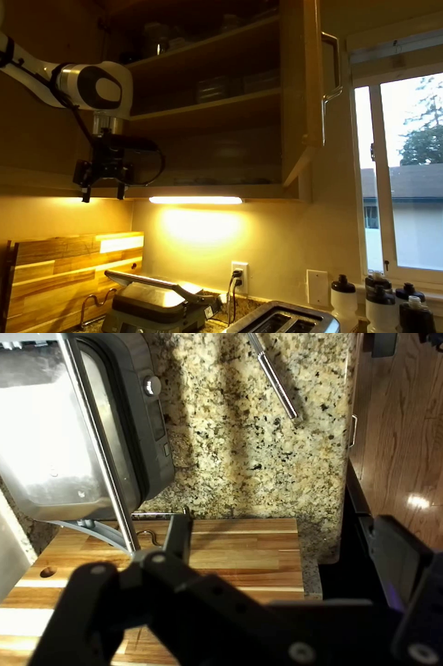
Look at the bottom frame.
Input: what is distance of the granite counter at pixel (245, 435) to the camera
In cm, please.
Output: 62.3
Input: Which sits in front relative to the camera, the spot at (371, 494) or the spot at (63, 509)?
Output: spot at (63, 509)
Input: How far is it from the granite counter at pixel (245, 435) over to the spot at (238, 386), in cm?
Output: 8.8
